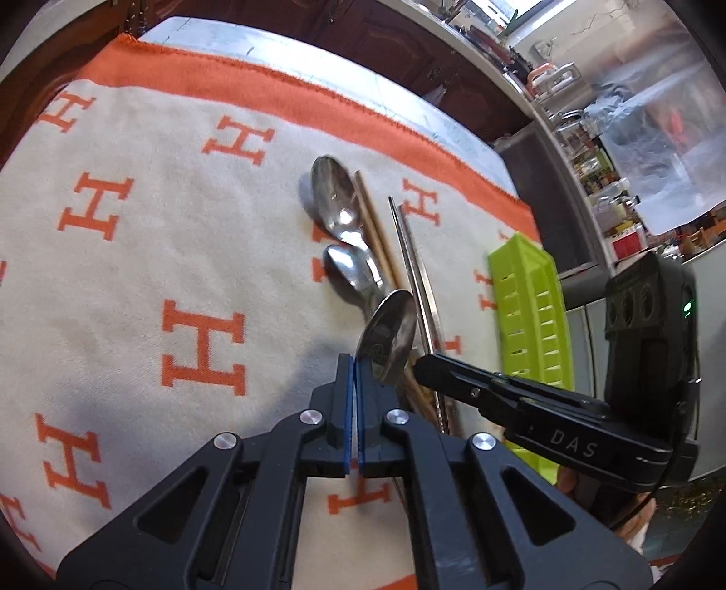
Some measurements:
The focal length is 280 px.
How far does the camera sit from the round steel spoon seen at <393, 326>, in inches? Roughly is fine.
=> 5 inches.
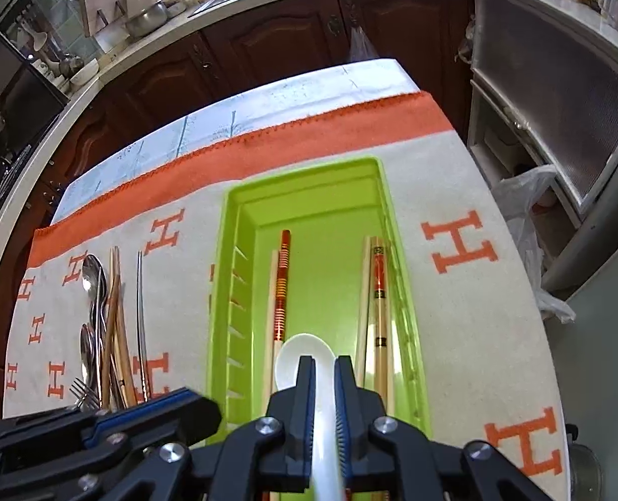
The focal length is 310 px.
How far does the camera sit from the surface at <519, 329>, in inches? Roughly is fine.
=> 6 inches.
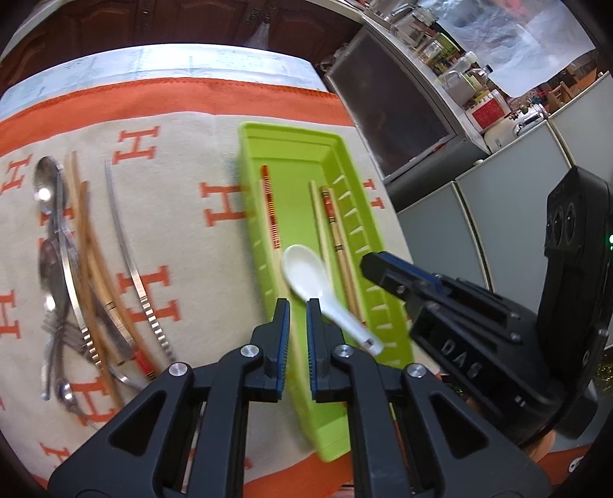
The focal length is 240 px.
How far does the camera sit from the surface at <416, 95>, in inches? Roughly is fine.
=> 21 inches.
